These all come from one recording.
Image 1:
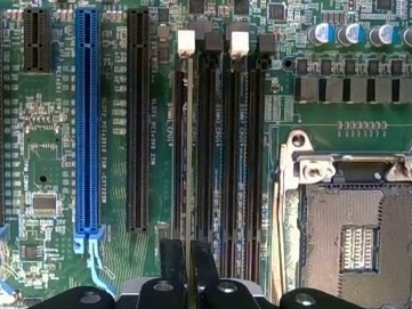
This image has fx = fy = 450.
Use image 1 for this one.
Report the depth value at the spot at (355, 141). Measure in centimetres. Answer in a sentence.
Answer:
I'd estimate 20.0 centimeters.
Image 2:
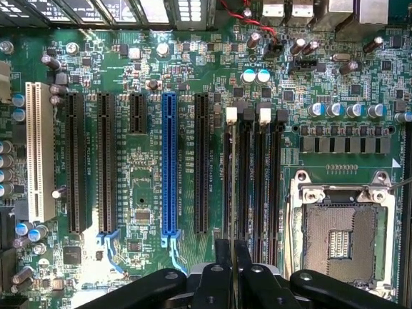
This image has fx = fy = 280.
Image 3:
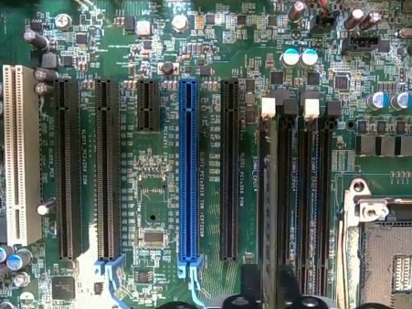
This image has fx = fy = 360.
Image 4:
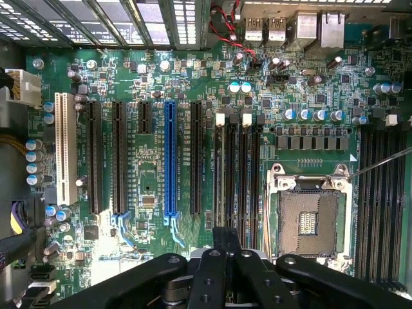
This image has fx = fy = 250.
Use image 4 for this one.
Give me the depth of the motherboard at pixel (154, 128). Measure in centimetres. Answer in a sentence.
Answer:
The depth is 20.7 centimeters.
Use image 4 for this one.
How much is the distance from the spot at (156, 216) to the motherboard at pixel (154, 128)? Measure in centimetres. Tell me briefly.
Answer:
Looks like 7.3 centimeters.
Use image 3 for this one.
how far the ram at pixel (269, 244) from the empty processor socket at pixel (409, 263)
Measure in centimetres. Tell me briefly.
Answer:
7.6 centimeters or so.
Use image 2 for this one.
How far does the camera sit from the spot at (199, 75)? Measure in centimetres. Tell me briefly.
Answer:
Roughly 18.6 centimeters.
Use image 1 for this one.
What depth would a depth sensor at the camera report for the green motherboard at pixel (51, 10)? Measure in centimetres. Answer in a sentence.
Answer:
That's 17.4 centimeters.
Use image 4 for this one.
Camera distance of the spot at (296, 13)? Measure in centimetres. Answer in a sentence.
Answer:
I'd say 17.8 centimeters.
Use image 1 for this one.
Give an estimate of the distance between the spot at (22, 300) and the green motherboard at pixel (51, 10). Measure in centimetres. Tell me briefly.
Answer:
roughly 12.3 centimeters
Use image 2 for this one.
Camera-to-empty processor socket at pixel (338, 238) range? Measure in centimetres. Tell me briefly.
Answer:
Somewhere near 18.8 centimeters.
